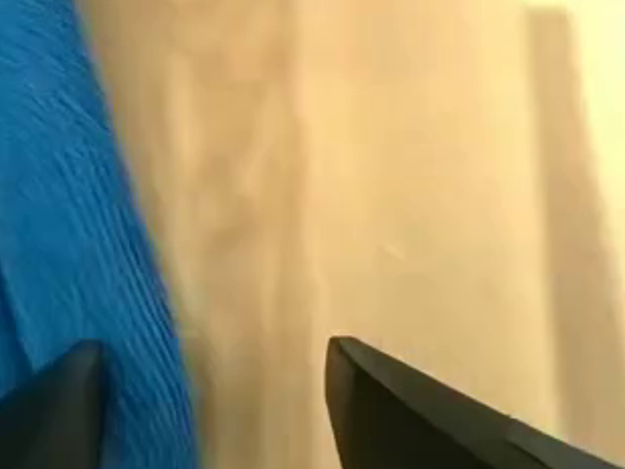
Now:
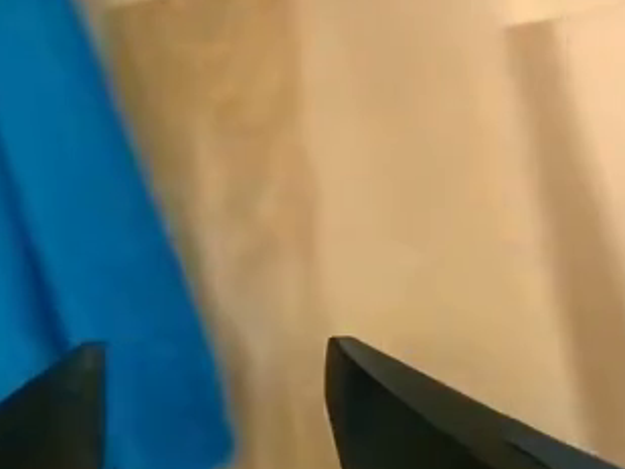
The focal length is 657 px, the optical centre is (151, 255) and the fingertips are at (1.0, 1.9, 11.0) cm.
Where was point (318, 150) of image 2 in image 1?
[311, 118]
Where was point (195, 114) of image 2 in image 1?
[172, 56]
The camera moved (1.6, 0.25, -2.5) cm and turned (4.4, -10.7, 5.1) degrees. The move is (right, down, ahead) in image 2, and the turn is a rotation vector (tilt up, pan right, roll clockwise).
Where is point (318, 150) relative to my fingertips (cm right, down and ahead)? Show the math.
Same point in image 1: (311, 118)
Lens distortion: small
Corrected for the turn = (311, 118) rotated by (-4.4, 10.7, -5.1) degrees = (434, 143)
Shift in x = 434 - 318 = 116 px
Pixels from centre = 434 - 151 = 283 px
Depth = (focal length · move right - pixels from centre · move ahead) / shift = (657 · 1.6 - 283 · (-2.5)) / 116 = (1051.2 - (-707.5)) / 116 = 1758.7 / 116 = 15.2 cm
Right of the camera = (x - centre x) · depth / focal length = (318 - 151) · 15.2 / 657 = 3.9 cm
Down from the camera = (y - centre y) · depth / focal length = (150 - 255) · 15.2 / 657 = -2.4 cm
From the fingertips = (right, down, depth) - fingertips = (3.9, -2.4, 15.2) - (1.0, 1.9, 11.0) = (2.9, -4.3, 4.2) cm
Between the fingers? no
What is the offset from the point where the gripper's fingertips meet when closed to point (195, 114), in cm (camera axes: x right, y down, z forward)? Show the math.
Same point in image 1: (172, 56)
Lens distortion: small
Corrected for the turn = (172, 56) rotated by (-4.4, 10.7, -5.1) degrees = (279, 100)
Shift in x = 279 - 195 = 84 px
Pixels from centre = 279 - 151 = 128 px
Depth = (focal length · move right - pixels from centre · move ahead) / shift = (657 · 1.6 - 128 · (-2.5)) / 84 = (1051.2 - (-320)) / 84 = 1371.2 / 84 = 16.3 cm
Right of the camera = (x - centre x) · depth / focal length = (195 - 151) · 16.3 / 657 = 1.1 cm
Down from the camera = (y - centre y) · depth / focal length = (114 - 255) · 16.3 / 657 = -3.5 cm
From the fingertips = (right, down, depth) - fingertips = (1.1, -3.5, 16.3) - (1.0, 1.9, 11.0) = (0.1, -5.4, 5.3) cm
Between the fingers? no
